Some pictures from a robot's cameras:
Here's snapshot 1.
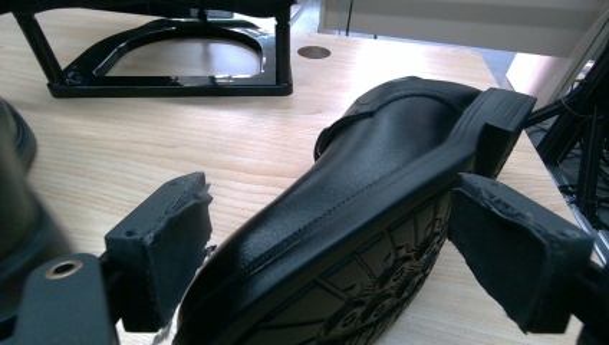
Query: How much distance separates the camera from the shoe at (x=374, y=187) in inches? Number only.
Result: 4.5
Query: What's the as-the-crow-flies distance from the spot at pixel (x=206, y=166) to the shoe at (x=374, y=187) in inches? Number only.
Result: 7.4
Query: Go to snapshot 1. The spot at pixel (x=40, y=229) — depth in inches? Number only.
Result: 8.1
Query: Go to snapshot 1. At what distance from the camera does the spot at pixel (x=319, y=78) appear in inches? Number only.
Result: 15.7
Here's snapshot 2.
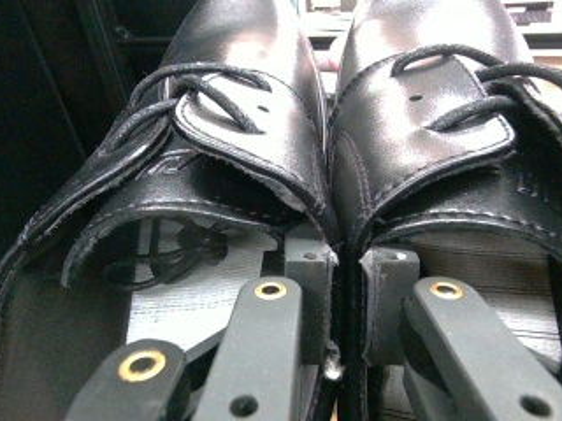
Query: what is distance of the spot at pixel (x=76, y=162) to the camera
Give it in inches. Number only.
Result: 46.8
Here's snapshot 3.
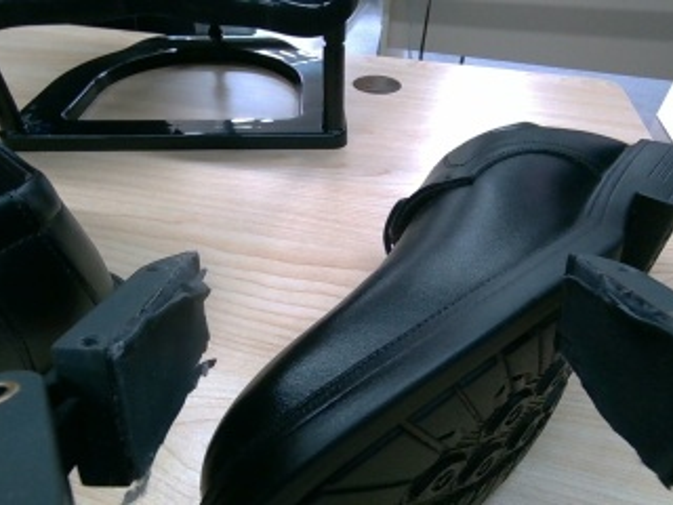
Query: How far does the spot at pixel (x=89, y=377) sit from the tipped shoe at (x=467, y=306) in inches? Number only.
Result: 3.1
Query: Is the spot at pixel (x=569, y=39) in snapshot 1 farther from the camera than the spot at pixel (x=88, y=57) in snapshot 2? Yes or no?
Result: Yes
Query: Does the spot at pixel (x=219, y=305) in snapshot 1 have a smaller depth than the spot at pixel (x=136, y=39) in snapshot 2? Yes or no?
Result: Yes
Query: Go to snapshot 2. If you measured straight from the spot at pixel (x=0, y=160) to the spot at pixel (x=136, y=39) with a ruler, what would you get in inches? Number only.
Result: 20.1
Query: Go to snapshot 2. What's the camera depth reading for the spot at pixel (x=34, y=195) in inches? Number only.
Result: 42.7
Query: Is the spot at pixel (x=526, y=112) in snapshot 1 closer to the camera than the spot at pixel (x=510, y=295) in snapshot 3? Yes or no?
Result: No
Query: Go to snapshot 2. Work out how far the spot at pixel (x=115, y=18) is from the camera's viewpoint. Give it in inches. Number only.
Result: 45.5
